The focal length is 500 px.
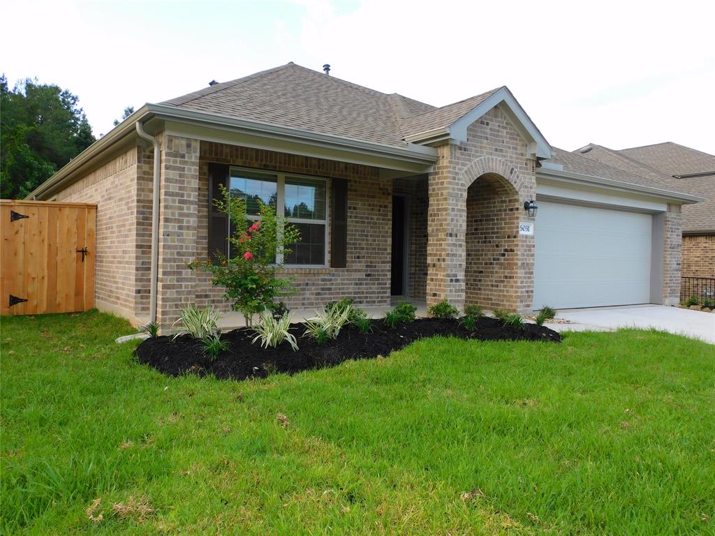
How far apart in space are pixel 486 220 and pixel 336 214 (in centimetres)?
298

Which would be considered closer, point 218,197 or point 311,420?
point 311,420

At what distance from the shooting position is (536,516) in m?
2.50

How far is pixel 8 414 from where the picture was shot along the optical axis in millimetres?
3736

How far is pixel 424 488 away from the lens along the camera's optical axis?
2.76 m

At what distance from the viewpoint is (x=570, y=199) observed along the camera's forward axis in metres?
10.7

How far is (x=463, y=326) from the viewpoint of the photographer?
7023 mm

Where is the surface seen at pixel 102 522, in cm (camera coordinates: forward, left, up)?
(240, 123, -123)

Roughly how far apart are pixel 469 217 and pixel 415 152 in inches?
97.3

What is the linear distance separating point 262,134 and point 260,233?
5.36 feet

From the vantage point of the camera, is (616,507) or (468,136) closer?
(616,507)

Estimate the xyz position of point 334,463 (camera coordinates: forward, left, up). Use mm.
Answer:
(3020, 138, -1189)

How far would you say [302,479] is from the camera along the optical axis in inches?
112

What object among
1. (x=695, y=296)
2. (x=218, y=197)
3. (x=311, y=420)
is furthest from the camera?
(x=695, y=296)

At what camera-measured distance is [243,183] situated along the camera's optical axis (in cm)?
813

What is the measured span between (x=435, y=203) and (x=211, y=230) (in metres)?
3.61

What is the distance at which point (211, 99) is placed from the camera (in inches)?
289

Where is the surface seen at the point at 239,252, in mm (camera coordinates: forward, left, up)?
(6230, 1482, 197)

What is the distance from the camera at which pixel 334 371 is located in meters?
5.03

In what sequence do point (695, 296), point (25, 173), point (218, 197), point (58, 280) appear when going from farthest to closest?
point (25, 173) → point (695, 296) → point (58, 280) → point (218, 197)

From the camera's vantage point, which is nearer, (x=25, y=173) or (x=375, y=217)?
(x=375, y=217)

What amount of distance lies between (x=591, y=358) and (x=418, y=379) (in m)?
2.39

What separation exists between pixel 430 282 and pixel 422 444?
17.1ft
